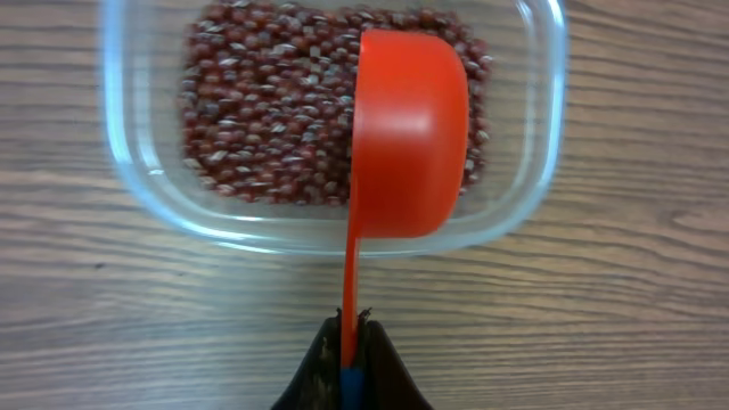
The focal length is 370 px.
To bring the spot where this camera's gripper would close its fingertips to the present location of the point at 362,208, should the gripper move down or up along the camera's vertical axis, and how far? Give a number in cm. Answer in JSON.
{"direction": "up", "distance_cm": 3.3}

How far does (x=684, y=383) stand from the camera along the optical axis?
24.5 centimetres

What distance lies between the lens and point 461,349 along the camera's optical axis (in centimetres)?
21.8

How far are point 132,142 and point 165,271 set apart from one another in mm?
67

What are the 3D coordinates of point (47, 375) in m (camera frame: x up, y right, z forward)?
(-0.087, -0.159, 0.186)

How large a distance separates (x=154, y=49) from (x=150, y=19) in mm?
14

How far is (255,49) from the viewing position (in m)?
0.160

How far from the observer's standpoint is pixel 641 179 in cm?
22.9

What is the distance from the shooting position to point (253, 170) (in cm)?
15.8

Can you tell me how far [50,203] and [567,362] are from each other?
30.3 centimetres

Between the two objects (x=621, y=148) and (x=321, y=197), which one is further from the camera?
(x=621, y=148)

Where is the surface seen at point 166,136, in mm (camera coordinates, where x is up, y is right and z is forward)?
(34, -98, 186)

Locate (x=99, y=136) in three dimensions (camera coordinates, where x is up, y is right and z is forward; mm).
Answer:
(33, -130, 182)

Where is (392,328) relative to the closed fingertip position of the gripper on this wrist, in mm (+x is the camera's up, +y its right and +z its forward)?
(-37, 18, 116)

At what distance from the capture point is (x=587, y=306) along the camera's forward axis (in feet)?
0.752

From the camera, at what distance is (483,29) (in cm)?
20.7

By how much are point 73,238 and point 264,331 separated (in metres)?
0.107

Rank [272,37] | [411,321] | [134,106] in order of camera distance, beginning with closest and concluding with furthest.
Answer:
[272,37] → [134,106] → [411,321]

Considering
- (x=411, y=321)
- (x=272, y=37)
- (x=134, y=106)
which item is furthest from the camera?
(x=411, y=321)

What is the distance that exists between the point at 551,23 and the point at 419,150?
18.1 centimetres

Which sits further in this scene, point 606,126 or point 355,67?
point 606,126

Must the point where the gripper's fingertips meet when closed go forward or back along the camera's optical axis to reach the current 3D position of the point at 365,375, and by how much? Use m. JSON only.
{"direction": "back", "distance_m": 0.025}

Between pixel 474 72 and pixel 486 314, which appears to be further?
pixel 486 314

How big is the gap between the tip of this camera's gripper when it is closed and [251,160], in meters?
0.095

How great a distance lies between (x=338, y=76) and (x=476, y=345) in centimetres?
17.1

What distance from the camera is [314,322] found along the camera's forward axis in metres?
0.204

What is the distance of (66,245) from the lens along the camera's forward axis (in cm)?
18.3
